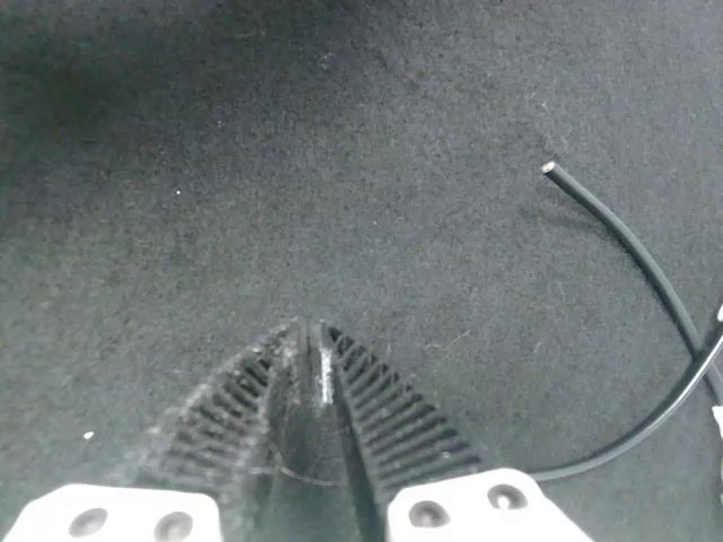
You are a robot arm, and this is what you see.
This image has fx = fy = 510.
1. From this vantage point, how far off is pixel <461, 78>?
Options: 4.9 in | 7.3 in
7.3 in
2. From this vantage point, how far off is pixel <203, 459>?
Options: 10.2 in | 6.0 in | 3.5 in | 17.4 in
3.5 in
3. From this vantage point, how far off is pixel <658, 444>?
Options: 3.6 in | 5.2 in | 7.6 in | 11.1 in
7.6 in
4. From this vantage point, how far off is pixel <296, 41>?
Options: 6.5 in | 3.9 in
6.5 in
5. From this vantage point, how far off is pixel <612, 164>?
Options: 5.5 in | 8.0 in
8.0 in
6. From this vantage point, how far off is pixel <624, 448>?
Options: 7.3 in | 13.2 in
7.3 in
